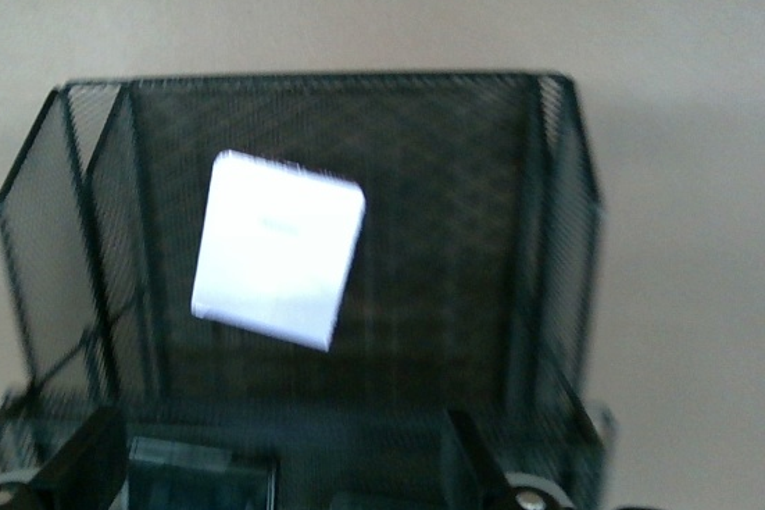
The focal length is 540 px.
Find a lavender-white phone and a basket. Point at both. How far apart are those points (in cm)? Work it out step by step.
Lavender-white phone: at (276, 250), depth ≈ 25.8 cm
Basket: at (543, 241), depth ≈ 27.4 cm
Offset in the image plane ≈ 13.5 cm
Depth offset = 27.4 − 25.8 = 1.6 cm
Total distance = √(offset in the image plane² + depth offset²) = √(13.5² + 1.6²) = 13.6 cm
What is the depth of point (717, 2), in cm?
28.3
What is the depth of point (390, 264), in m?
0.34
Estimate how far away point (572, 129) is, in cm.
22.3
